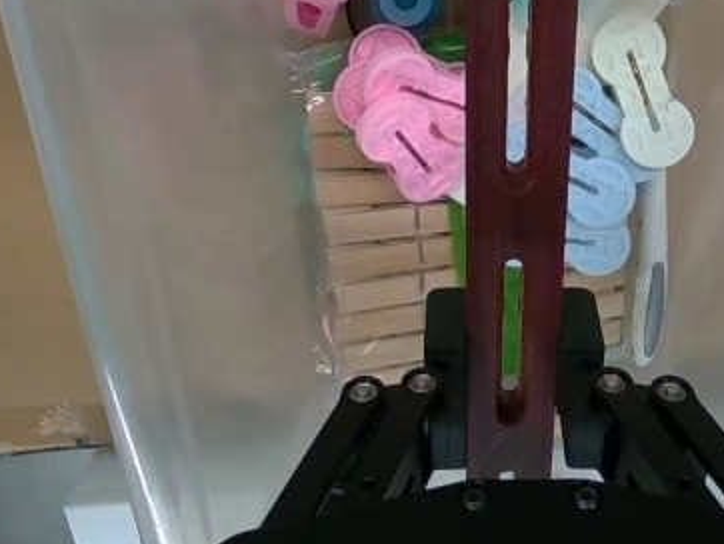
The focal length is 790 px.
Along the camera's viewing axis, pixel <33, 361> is 403 millimetres out.
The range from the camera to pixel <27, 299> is 387 millimetres.
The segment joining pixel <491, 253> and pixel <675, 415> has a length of 47 millimetres.
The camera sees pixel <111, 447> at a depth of 425 millimetres.
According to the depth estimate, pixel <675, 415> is 144 millimetres from the camera.
